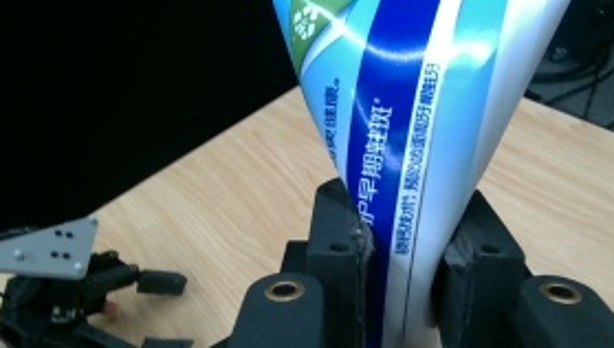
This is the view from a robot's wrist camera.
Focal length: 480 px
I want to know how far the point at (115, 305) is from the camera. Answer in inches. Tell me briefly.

Somewhere near 18.3 inches.

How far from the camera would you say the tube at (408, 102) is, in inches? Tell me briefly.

Approximately 2.9 inches.

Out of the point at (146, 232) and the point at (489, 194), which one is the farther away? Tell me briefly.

The point at (146, 232) is more distant.

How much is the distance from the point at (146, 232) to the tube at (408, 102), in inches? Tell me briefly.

About 19.5 inches apart.

